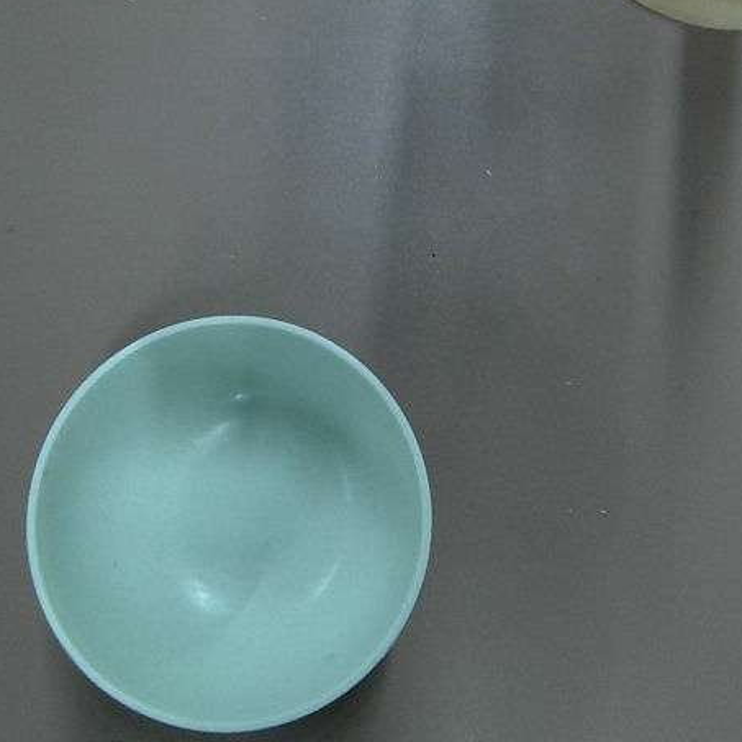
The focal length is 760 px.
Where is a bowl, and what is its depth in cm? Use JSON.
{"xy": [230, 513], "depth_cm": 30.3}
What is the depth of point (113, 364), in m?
0.262
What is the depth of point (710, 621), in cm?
29.6
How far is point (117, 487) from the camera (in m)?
0.287
